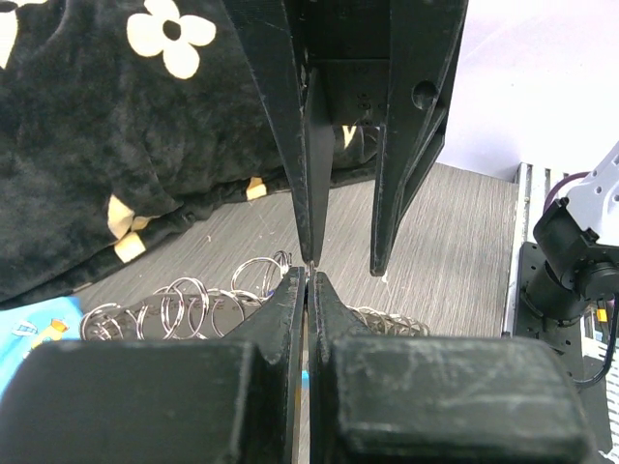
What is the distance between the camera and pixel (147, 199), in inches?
Estimated at 18.1in.
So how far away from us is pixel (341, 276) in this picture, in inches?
19.5in.
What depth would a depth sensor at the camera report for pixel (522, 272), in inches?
Estimated at 19.2in.
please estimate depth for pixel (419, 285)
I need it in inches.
I'd say 19.2in.
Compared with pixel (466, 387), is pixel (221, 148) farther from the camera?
Yes.
